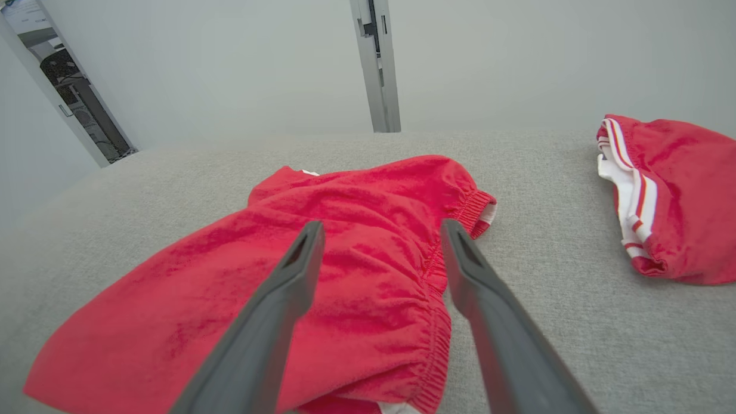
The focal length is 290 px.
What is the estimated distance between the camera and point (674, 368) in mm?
151

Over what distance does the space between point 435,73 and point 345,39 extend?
0.219m

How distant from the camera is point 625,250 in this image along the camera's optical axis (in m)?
0.213

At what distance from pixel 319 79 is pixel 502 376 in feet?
2.587

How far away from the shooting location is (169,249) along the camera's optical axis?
22.8 cm

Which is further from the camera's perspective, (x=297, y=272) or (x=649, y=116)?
(x=649, y=116)

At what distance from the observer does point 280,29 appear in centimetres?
69.7

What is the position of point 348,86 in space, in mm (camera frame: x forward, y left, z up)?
(739, 49, 303)

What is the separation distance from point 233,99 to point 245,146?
45.0 cm

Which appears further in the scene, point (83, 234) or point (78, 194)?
point (78, 194)

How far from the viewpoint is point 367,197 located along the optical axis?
243mm

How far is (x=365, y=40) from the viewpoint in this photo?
663 mm

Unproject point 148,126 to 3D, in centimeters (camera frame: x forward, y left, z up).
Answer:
(103.0, 77.6, 28.4)

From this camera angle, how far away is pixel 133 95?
0.957 meters

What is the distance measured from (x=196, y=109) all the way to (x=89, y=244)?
0.703 meters

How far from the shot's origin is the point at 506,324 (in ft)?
0.227

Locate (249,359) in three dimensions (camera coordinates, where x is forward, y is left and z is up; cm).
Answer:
(6.1, 2.5, -3.2)

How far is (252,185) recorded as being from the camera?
0.374 meters

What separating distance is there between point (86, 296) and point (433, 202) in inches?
13.60

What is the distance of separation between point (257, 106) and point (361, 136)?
530 millimetres

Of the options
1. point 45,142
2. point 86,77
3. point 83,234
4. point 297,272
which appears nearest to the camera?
point 297,272

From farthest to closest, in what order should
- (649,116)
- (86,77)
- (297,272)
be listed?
(86,77), (649,116), (297,272)

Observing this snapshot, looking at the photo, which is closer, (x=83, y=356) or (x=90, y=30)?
(x=83, y=356)
